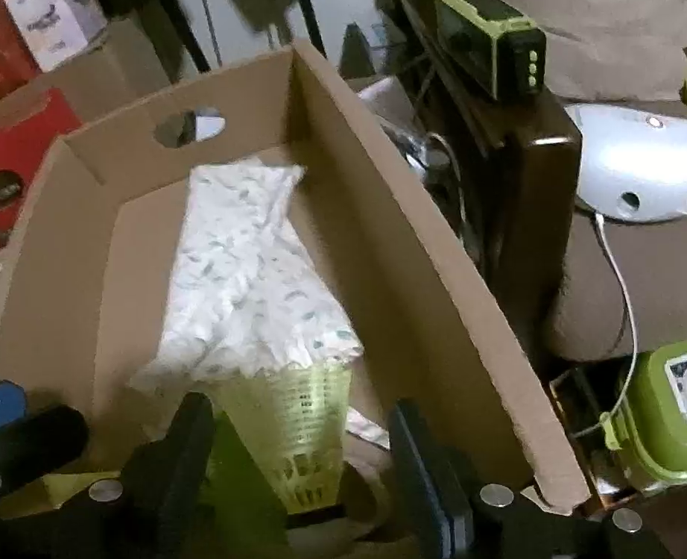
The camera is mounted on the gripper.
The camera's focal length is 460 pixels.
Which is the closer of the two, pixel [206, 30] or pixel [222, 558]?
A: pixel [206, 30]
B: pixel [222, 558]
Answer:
B
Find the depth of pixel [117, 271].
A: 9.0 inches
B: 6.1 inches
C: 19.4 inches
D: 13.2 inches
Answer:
D
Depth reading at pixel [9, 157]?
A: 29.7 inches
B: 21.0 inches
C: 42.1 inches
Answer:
B
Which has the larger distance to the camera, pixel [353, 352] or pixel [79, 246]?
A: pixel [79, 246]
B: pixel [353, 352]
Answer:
A
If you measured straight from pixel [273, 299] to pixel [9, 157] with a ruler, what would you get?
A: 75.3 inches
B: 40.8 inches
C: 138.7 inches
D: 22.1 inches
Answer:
D
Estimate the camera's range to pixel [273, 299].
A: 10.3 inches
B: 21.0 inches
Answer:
A
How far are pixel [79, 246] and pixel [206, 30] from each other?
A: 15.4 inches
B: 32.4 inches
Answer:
B
